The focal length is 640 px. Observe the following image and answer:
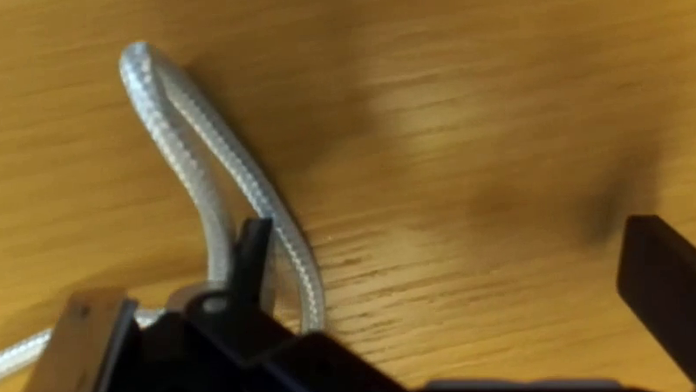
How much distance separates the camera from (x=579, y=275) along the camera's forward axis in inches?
6.92

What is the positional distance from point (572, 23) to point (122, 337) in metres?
0.13

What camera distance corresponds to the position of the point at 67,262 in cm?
15.8

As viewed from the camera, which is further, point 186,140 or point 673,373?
point 673,373

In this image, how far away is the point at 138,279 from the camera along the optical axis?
16.1cm

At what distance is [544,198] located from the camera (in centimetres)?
16.9

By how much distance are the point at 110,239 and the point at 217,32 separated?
57 mm

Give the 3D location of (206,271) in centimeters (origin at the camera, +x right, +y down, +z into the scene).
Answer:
(-3.6, 1.9, 16.3)

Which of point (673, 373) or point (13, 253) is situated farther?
point (673, 373)

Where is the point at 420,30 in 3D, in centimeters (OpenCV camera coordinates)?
(1.8, -4.0, 15.4)

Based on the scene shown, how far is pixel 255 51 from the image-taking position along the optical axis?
0.495 feet

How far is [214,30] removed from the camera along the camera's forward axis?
149 millimetres

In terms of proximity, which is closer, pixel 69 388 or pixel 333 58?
pixel 69 388

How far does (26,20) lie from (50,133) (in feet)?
0.09

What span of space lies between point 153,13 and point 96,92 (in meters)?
0.02

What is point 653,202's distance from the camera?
0.567 ft

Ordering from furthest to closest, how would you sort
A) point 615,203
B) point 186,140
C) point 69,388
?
point 615,203
point 186,140
point 69,388

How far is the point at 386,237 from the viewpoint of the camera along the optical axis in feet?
0.55

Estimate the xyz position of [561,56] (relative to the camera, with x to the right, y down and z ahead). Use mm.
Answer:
(53, -35, 160)

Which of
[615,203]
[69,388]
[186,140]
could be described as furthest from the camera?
[615,203]

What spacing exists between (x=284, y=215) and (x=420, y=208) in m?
0.04

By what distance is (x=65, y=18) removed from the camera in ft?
0.47

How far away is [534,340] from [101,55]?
134 mm
